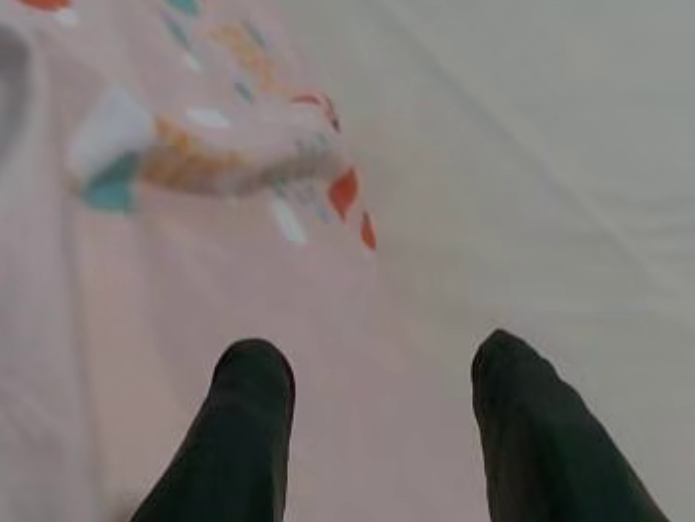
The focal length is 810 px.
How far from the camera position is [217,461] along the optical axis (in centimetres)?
7.9

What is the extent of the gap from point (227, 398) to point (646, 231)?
17.52 inches

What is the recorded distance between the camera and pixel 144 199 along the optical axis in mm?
249

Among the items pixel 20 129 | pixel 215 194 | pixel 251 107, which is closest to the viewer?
pixel 20 129

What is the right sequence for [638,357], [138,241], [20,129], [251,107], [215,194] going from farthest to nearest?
[638,357] > [251,107] > [215,194] > [138,241] > [20,129]

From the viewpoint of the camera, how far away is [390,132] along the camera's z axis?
1.817 ft

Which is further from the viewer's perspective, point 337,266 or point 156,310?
point 337,266

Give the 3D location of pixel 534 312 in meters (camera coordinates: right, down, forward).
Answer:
(0.106, 0.029, 0.465)

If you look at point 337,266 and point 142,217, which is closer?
point 142,217

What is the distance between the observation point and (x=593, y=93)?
1.843ft

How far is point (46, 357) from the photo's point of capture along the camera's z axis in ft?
0.513

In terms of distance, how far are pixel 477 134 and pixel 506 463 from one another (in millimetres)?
478

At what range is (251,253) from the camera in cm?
28.3

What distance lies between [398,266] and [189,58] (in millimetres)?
194

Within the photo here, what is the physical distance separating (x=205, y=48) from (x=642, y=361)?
0.284 metres

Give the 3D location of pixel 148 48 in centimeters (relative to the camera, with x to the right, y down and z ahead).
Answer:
(-8.3, -8.9, 33.1)

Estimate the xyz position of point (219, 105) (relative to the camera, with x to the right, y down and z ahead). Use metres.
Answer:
(-0.053, -0.065, 0.332)

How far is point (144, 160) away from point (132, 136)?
0.034 ft

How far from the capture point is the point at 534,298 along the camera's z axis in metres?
0.470

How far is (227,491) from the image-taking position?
0.250 feet

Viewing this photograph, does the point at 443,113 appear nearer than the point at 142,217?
No

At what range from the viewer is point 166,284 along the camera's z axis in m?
0.230

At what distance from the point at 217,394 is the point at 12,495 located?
0.209 feet
